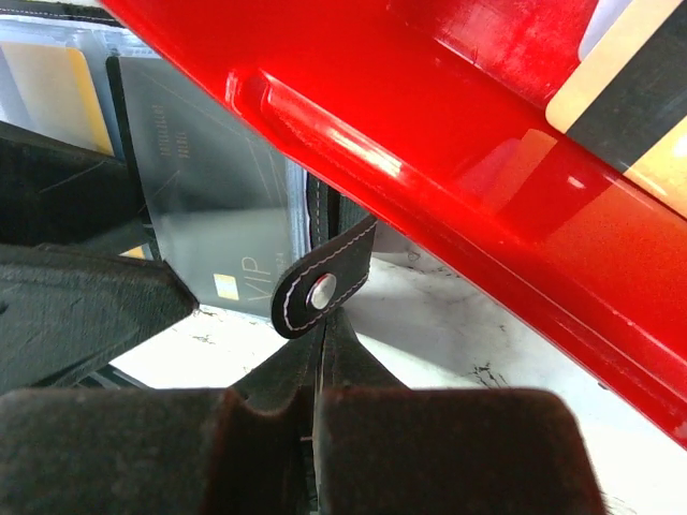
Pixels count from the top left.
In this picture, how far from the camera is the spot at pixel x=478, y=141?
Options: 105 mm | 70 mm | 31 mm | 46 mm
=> 70 mm
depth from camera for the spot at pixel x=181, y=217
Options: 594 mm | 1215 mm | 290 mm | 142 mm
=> 142 mm
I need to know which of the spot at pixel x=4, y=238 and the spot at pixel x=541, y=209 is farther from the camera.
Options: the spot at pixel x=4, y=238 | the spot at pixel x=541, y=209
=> the spot at pixel x=4, y=238
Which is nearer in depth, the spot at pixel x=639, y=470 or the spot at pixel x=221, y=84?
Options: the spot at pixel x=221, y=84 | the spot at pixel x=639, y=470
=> the spot at pixel x=221, y=84
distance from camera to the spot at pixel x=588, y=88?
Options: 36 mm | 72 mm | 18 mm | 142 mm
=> 72 mm
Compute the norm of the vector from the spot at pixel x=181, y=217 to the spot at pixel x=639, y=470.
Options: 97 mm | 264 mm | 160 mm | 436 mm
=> 160 mm
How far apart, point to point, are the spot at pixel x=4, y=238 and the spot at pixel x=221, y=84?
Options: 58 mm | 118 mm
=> 118 mm
